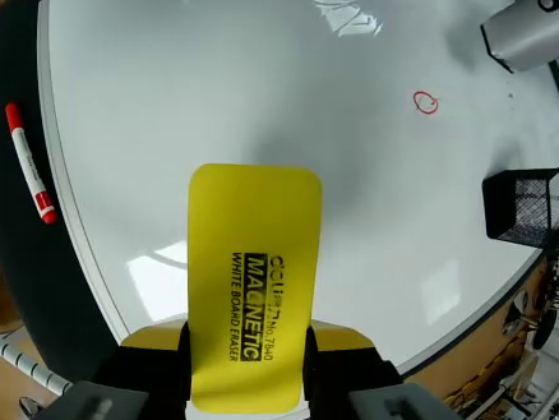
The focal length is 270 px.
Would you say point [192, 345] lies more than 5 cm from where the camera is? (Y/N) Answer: Y
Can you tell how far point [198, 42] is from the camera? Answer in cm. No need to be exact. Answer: About 19 cm from the camera.
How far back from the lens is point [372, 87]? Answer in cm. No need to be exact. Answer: Maybe 22 cm.
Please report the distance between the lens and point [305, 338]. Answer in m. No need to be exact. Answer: Depth: 0.10 m.
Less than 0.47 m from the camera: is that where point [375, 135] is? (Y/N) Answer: Y
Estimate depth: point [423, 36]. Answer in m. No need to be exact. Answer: The camera is 0.23 m from point [423, 36].
